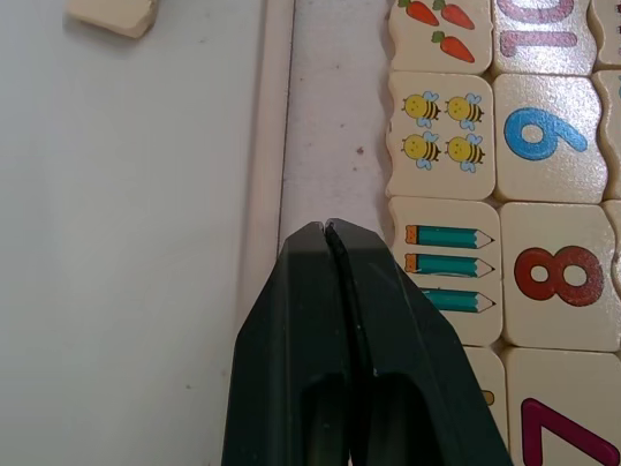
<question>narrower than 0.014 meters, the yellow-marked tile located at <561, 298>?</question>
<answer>No.</answer>
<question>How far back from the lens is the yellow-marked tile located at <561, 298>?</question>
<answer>4 inches.</answer>
